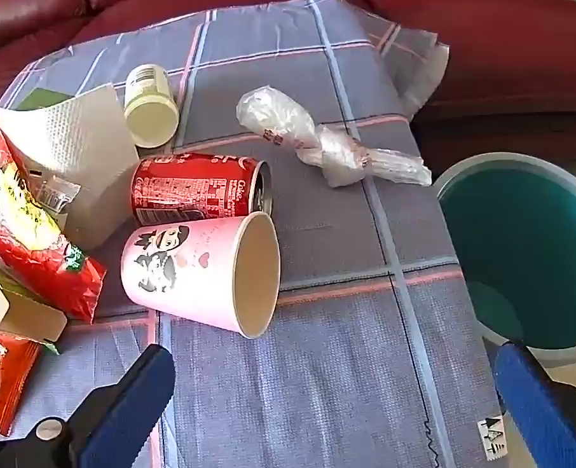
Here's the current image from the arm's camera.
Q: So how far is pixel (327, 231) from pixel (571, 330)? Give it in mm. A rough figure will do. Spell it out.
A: Three hundred twenty-nine millimetres
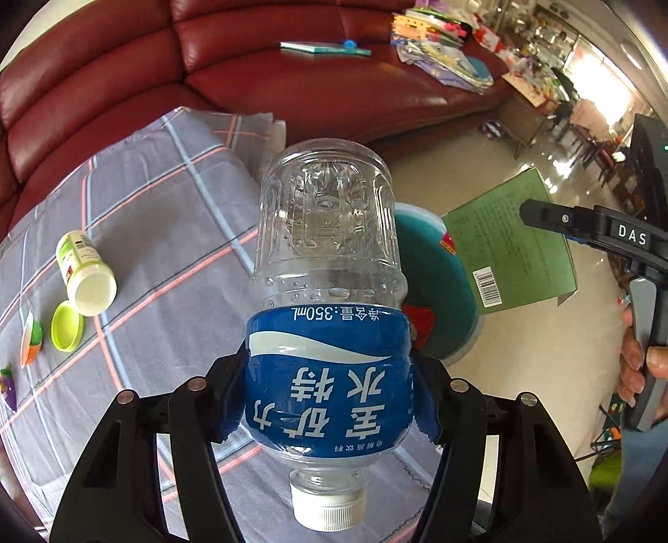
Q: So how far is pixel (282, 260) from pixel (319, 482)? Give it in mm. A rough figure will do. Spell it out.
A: Seventy-seven millimetres
